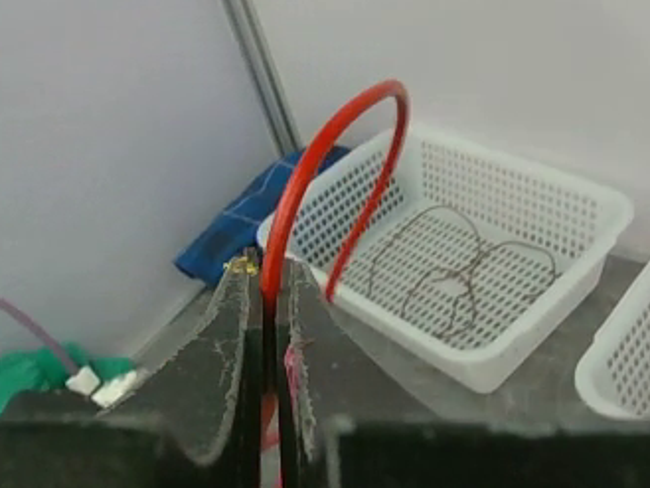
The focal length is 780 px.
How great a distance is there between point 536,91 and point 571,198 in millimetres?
120

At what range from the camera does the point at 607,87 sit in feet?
2.54

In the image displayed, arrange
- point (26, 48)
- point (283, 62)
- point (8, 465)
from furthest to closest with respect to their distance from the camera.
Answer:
point (283, 62), point (26, 48), point (8, 465)

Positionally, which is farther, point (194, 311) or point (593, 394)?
point (194, 311)

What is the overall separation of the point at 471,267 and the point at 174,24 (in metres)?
0.48

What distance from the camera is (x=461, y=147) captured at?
93.1 centimetres

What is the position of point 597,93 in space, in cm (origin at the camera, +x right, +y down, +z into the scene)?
(27.6, -15.3, 78.7)

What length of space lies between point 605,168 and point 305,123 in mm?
441

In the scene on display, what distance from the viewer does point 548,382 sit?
0.77 m

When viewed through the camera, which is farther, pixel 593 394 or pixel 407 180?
pixel 407 180

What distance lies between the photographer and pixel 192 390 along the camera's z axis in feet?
0.28

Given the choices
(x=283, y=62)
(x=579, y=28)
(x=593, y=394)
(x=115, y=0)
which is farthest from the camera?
(x=283, y=62)

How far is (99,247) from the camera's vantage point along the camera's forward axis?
96.4 cm

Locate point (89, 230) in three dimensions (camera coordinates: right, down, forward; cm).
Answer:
(-29.2, -1.8, 94.5)

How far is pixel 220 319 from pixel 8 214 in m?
0.83

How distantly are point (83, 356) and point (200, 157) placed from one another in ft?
1.01

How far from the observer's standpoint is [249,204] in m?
1.03

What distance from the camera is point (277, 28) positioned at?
1.02m

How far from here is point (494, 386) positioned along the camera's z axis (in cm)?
77.4

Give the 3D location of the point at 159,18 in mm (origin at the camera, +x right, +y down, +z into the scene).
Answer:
(-209, -284, 943)

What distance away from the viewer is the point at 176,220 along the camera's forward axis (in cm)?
104.5

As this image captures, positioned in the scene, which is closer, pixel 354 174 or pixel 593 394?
pixel 593 394

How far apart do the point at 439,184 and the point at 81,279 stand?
1.523 feet
